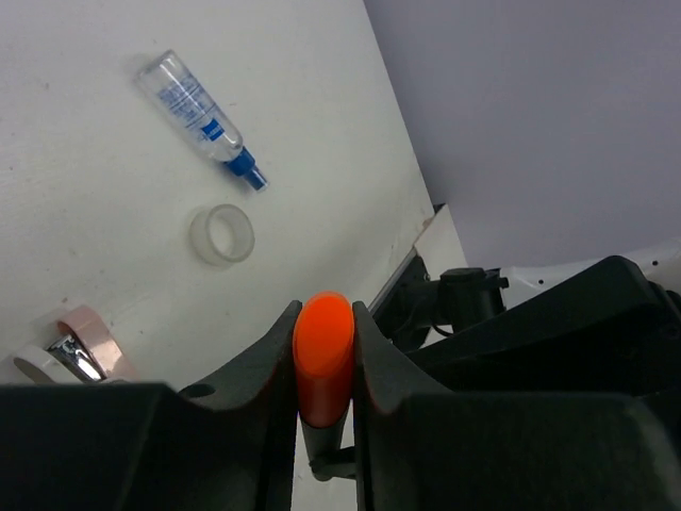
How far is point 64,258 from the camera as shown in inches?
9.80

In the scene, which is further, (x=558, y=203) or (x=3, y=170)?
(x=558, y=203)

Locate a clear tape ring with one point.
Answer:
(221, 234)

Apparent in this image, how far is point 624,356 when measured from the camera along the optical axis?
0.145 meters

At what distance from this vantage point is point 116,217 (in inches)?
10.99

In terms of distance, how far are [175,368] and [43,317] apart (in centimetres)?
9.2

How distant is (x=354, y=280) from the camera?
1.686ft

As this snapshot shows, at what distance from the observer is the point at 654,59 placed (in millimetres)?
582

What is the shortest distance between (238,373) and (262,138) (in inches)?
14.37

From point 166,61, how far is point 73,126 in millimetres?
82

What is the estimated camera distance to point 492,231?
79.6 centimetres

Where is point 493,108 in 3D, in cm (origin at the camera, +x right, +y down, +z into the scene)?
(24.7, -25.5, 69.9)

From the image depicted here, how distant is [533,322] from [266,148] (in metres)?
0.332

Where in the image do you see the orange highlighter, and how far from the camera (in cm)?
[324, 360], 10.9 cm

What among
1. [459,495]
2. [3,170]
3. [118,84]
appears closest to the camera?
[459,495]

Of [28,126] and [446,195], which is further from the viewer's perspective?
[446,195]

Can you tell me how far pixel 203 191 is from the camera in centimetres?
34.4

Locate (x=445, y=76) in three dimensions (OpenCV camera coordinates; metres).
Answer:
(0.168, -0.313, 0.708)

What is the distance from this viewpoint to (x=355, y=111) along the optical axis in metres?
0.585
